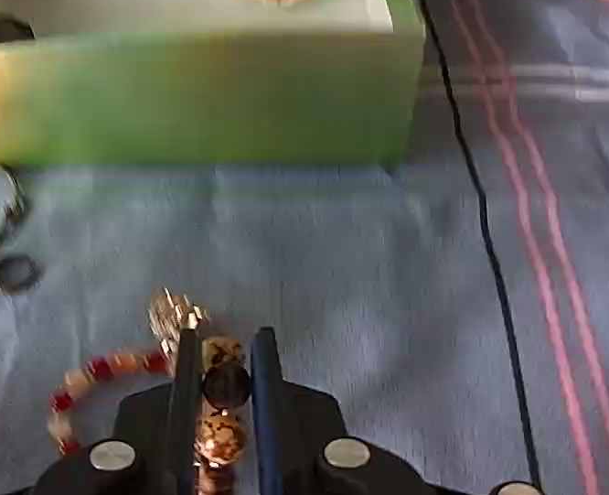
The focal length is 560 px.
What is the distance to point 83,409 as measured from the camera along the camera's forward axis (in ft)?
0.610

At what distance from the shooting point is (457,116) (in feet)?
0.914

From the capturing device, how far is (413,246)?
0.231 metres

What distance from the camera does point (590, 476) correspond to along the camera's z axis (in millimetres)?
172

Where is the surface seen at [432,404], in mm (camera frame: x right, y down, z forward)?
(46, 56, 191)

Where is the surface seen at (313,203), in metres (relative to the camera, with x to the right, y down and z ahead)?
(0.004, -0.019, 0.244)

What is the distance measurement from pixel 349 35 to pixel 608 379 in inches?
6.53

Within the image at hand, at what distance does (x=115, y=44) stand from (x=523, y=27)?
0.818 feet

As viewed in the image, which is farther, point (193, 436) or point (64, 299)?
point (64, 299)

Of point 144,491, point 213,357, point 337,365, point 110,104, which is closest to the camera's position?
point 144,491

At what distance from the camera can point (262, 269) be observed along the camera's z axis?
0.224 m

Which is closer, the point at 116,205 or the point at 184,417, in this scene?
the point at 184,417

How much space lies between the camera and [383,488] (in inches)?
2.95

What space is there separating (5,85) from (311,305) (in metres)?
0.158

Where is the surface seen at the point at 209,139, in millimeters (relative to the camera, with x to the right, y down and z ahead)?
(-41, -47, 241)

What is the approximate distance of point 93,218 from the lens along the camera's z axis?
0.237m

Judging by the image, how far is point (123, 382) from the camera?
0.636ft

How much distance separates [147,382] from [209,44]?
12.7 cm

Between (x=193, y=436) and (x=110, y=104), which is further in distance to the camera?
(x=110, y=104)

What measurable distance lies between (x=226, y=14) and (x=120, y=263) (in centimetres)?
18.7

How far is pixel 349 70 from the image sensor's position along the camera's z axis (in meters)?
0.212

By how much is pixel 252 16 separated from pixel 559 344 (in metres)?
0.255

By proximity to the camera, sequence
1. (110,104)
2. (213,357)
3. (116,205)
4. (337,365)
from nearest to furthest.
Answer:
(213,357) → (337,365) → (110,104) → (116,205)
